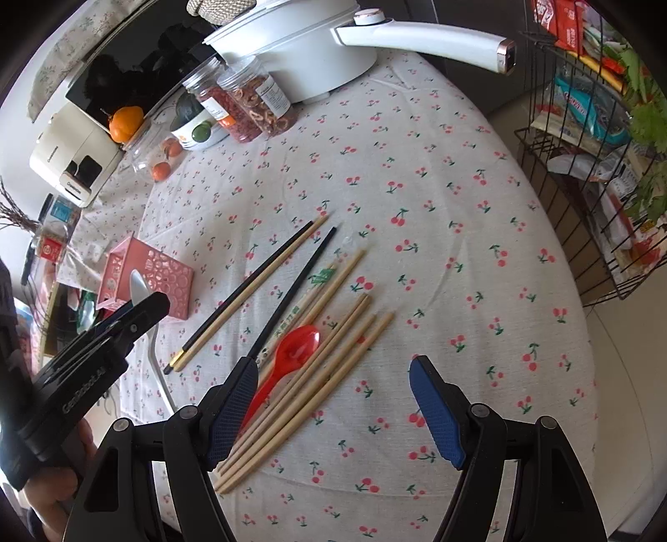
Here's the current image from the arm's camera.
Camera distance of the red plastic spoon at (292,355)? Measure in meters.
0.194 meters
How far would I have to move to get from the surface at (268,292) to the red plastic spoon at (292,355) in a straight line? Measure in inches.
2.6 inches
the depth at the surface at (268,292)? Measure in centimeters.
22.8 centimeters
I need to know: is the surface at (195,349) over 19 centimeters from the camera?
yes
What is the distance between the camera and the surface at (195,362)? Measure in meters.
0.239 meters
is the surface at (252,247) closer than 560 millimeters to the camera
yes
